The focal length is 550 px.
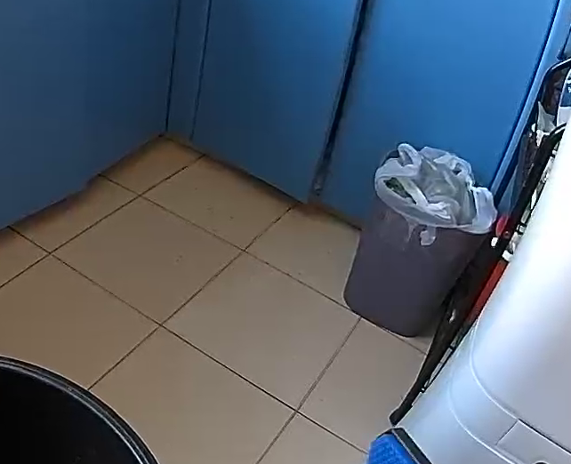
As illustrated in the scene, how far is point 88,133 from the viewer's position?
115.8cm

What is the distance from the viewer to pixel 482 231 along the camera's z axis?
961 mm

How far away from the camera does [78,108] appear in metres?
1.087

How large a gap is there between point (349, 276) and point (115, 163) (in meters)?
0.631

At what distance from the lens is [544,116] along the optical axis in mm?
872

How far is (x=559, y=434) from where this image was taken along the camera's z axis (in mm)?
494

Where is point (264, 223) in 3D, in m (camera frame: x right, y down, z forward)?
(-0.050, -0.020, 1.314)

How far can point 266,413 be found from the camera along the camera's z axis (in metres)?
0.892

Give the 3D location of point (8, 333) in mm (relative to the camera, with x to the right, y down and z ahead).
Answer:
(-489, 180, 870)

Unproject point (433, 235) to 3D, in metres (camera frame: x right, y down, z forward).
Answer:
(0.268, 0.002, 0.958)

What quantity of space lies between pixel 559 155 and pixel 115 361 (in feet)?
2.485

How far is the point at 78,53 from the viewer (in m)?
1.016

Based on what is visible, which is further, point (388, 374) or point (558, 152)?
point (388, 374)

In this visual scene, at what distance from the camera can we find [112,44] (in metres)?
1.099

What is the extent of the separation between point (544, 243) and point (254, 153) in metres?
0.972

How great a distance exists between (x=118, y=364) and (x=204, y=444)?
0.211 metres

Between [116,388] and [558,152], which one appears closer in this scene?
[558,152]

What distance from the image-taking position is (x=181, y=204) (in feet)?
4.250

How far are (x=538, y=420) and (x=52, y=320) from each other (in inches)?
32.03

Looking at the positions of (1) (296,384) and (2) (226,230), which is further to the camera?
(2) (226,230)

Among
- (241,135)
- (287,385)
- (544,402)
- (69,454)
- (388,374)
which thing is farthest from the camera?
(241,135)

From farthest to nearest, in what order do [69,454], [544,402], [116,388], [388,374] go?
1. [388,374]
2. [116,388]
3. [544,402]
4. [69,454]

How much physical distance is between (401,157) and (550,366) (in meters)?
0.637
